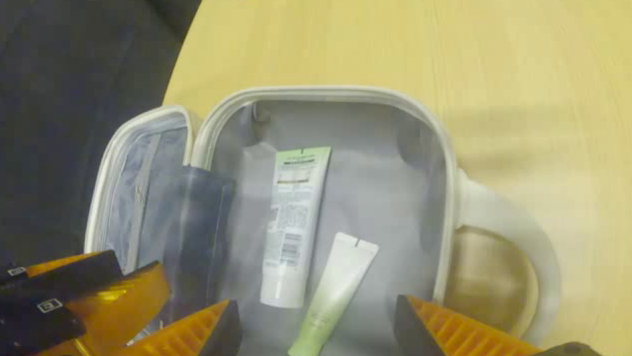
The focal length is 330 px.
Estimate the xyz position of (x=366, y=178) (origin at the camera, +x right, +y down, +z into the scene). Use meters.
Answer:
(0.042, -0.001, 0.272)

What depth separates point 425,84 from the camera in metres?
0.27

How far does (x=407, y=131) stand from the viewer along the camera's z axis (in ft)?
0.75

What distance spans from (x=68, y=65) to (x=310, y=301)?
36.98 inches

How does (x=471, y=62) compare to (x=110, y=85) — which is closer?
(x=471, y=62)

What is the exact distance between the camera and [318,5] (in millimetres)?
385

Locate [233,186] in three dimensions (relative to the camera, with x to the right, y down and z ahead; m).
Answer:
(-0.084, 0.008, 0.332)

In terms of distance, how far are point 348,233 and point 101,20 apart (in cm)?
101.5

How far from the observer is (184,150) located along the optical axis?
0.34 meters

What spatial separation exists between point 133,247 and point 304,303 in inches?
9.64

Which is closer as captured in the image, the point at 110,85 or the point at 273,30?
the point at 273,30

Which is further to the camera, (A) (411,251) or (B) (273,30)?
(B) (273,30)

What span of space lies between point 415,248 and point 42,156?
896mm

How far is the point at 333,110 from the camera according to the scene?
26.9cm

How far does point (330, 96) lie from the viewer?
24.2cm

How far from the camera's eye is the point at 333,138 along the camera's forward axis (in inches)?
11.31

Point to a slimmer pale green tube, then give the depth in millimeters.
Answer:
[332,283], 257 millimeters

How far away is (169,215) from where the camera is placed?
30.1 cm
